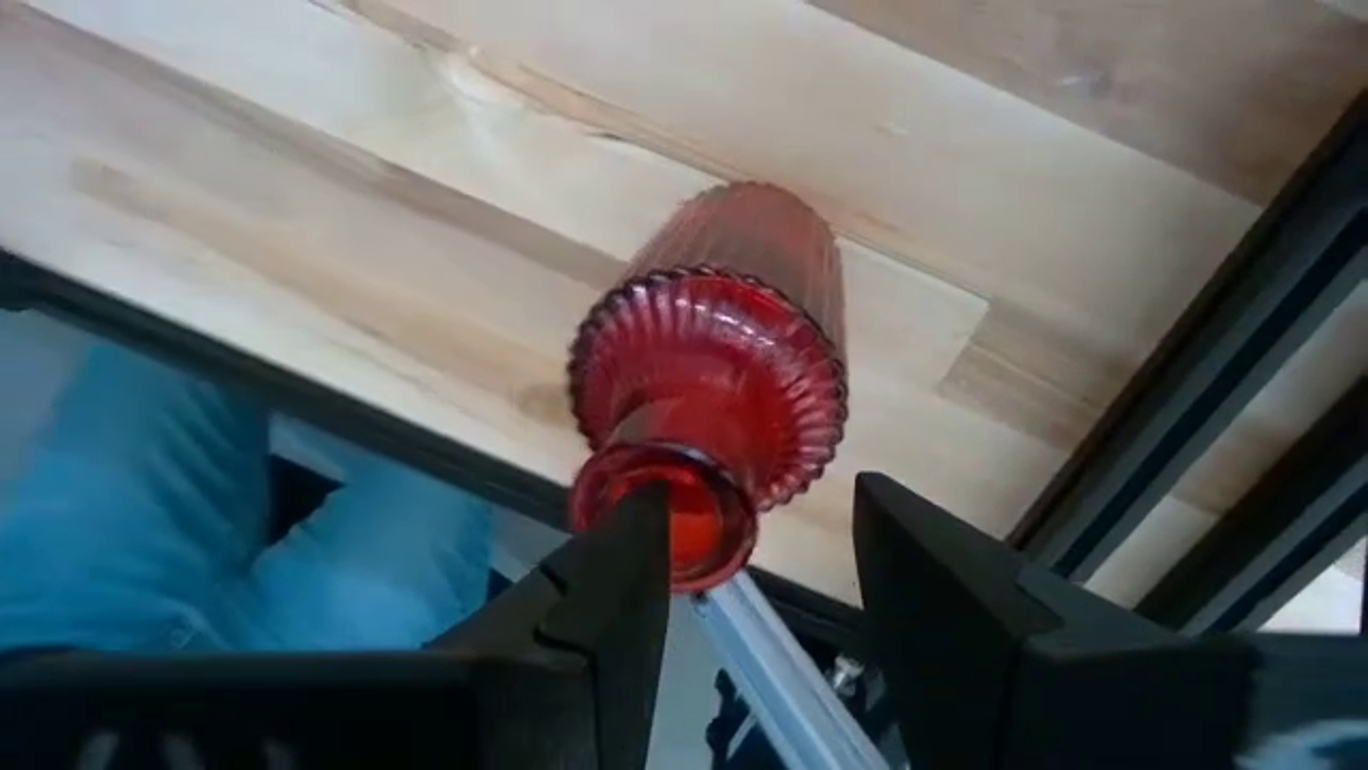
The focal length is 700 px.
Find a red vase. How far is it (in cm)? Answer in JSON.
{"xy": [710, 343], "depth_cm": 13.7}
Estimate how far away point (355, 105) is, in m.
0.217
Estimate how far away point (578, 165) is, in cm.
21.5
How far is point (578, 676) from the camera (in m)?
0.055
